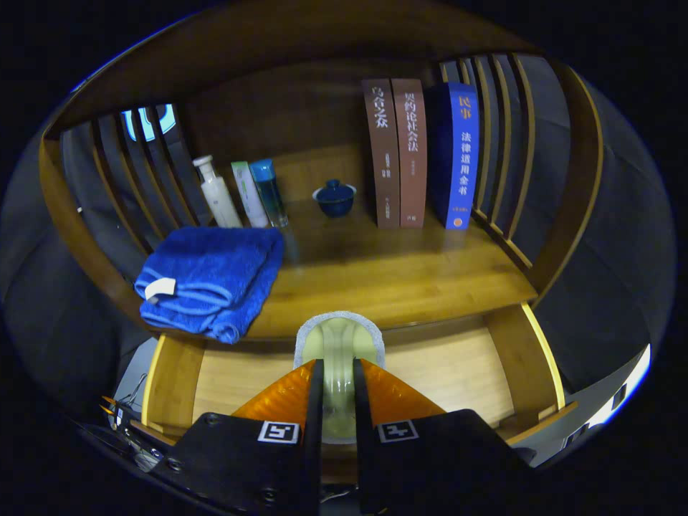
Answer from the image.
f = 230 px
Camera distance of the pulled-out wooden drawer at x=448, y=369, in inches? No need to be exact. -> 11 in
Depth-wise, which is further back, point x=470, y=235 or the folded blue towel at x=208, y=276? -> point x=470, y=235
Checking: how far is the pulled-out wooden drawer at x=448, y=369 from the white bottle at x=217, y=192, in inches? No need to be exact. -> 19 in
Give the depth of the wooden countertop at x=391, y=276 relative to the camera. Report lengths in inches. No need to be exact. -> 11 in
What's the camera's distance to point x=228, y=156, in inches? No need to be exact. -> 16 in
From this vantage point, how far off is the blue bottle at x=269, y=192, in inches? No need to be exact. -> 14 in
is the white bottle at x=217, y=192 more distant from the lens than point x=309, y=142
Return a boolean. -> false
What's nearer the camera in this picture, the small dark-blue lidded cup at x=335, y=198 or point x=217, y=229? -> point x=217, y=229
